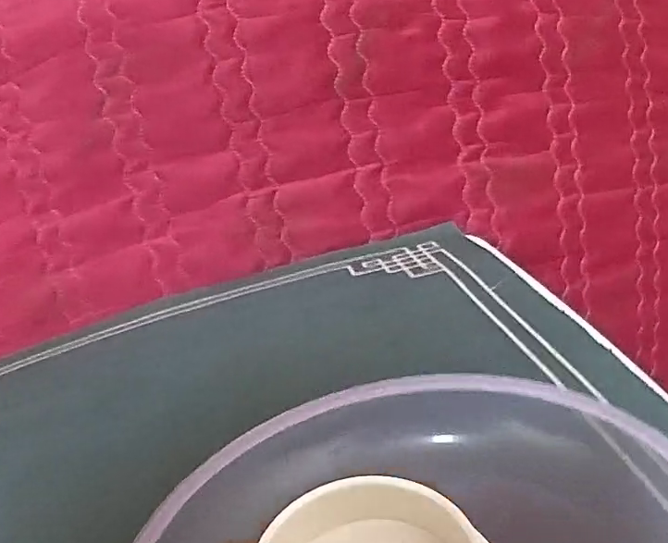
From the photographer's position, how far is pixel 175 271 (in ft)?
1.684

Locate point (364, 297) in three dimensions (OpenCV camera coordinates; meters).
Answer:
(0.022, 0.019, 0.429)

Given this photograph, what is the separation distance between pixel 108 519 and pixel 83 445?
81 millimetres

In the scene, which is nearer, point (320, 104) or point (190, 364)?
point (190, 364)

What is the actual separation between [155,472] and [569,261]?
1.491 feet

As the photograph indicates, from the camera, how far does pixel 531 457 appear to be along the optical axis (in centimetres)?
22.3

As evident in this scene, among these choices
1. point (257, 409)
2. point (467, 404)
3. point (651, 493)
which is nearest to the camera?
point (651, 493)

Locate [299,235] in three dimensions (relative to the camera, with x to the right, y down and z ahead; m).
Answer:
(-0.032, -0.034, 0.523)

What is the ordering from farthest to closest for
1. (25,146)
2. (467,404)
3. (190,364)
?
1. (25,146)
2. (190,364)
3. (467,404)

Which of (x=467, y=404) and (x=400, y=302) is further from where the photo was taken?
(x=400, y=302)

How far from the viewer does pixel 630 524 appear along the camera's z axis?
182 mm

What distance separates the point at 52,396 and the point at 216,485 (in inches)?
9.59

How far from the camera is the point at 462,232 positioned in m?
0.518

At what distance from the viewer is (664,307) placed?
1.935 feet

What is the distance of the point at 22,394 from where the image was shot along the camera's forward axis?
40.8 cm

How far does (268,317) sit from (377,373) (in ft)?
0.424

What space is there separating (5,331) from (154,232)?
7.14 inches

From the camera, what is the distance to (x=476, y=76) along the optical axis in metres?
0.500

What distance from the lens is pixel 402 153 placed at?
514 millimetres

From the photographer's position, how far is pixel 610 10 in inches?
19.18

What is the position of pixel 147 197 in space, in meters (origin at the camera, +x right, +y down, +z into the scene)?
(-0.165, -0.072, 0.492)

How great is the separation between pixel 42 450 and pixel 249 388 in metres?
0.147

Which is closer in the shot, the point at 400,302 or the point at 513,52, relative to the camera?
the point at 400,302
